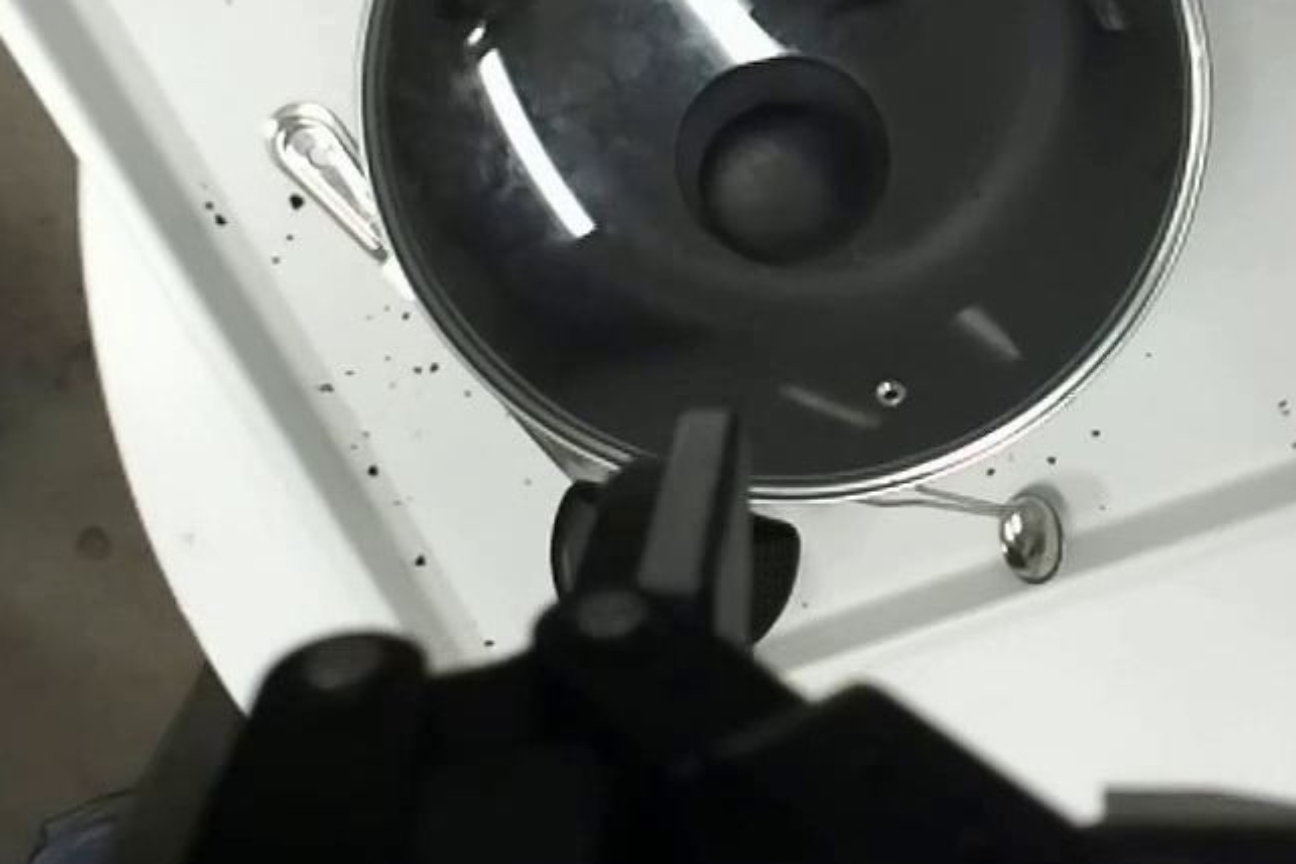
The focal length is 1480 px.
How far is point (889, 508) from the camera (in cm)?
62.3
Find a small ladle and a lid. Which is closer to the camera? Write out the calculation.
Small ladle: pixel (1030, 534), depth ≈ 62.5 cm
Lid: pixel (990, 75), depth ≈ 51.1 cm
Compare the depths: 51.1 < 62.5
Answer: lid
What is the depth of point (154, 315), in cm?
59.1
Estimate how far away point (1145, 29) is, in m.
0.456
